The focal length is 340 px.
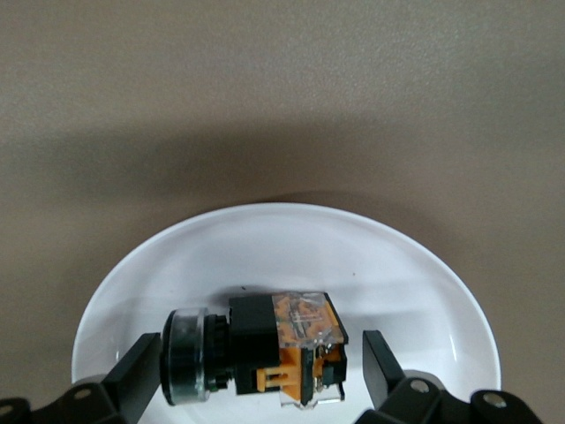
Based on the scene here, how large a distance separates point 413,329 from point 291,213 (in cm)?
7.9

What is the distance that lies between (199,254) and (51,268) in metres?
0.071

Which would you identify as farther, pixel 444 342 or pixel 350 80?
pixel 444 342

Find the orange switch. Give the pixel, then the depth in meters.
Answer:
[257, 349], 0.120 meters

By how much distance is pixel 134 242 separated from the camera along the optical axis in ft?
0.493

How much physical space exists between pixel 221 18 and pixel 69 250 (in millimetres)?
118

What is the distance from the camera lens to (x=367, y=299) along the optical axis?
0.492ft

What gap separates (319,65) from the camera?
12.7 centimetres

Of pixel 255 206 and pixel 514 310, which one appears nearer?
pixel 255 206

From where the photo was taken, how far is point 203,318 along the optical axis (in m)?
0.131

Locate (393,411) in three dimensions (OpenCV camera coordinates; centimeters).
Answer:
(2.9, 5.3, 9.0)

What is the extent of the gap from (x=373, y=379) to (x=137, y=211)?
11.8cm

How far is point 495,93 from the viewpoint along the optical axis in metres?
0.128

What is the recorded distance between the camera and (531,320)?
155 millimetres

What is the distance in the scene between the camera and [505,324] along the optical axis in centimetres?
15.6

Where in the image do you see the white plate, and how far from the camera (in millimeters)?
(282, 247), 143 millimeters

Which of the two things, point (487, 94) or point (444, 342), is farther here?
point (444, 342)

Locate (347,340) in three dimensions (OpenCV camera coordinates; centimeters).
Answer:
(2.2, 4.5, 12.1)

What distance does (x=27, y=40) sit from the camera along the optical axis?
0.418 feet
